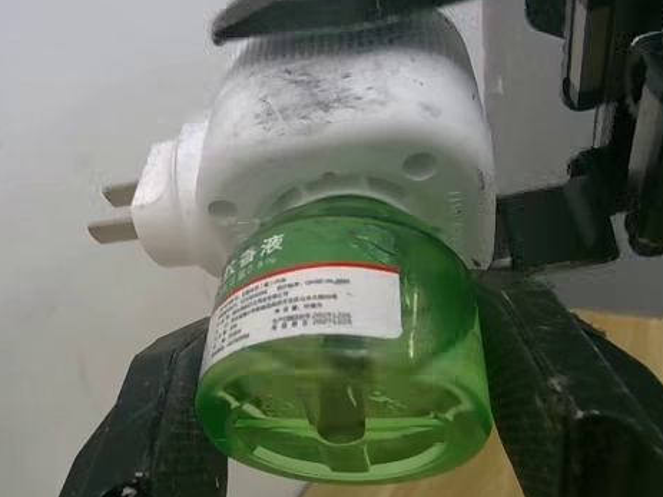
the mosquito repellent heater near [341, 125] further from lens than the spot at [626, 16]
(Y/N)
N

the green liquid bottle near [341, 355] further from lens than the spot at [361, 178]
(Y/N)
N

the spot at [327, 40] further from lens than the spot at [297, 354]
(Y/N)
Y

Estimate how far the green liquid bottle near [341, 355] lies from the spot at [473, 298] in the physical scene.
about 2.6 centimetres

What is the true 3D distance from the mosquito repellent heater near [341, 125] to the spot at [297, 354]?
about 3.5 centimetres

